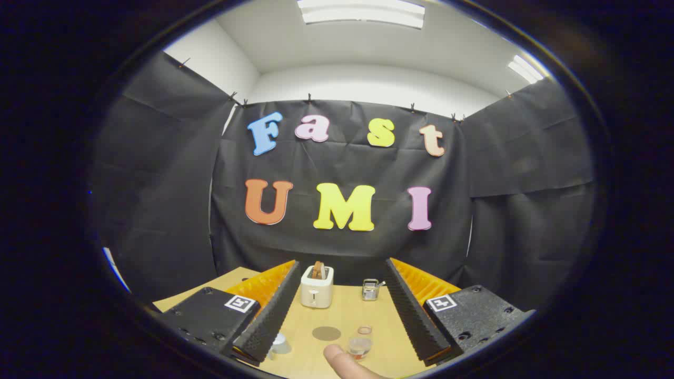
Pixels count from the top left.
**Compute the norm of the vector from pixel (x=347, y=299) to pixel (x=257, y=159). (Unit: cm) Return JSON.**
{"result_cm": 108.5}

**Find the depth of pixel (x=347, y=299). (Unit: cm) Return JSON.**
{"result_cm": 62.9}

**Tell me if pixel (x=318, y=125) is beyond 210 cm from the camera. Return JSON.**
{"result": false}

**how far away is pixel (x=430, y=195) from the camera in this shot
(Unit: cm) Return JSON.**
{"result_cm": 99.4}

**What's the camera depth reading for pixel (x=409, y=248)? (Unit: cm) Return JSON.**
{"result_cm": 93.5}

